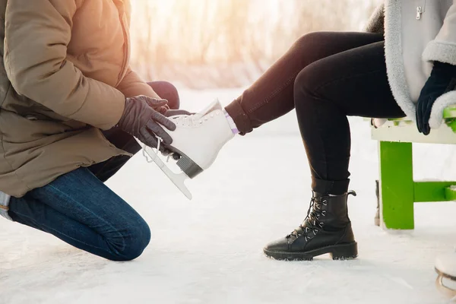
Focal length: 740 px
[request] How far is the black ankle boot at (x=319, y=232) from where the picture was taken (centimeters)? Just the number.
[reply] 216.7
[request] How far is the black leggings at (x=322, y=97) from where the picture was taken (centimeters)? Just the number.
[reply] 206.9
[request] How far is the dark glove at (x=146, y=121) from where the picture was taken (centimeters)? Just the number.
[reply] 217.3
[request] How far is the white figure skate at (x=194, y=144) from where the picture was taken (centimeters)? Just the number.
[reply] 220.9
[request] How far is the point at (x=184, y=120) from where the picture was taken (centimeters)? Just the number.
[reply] 222.8
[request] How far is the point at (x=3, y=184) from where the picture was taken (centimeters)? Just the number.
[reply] 213.9
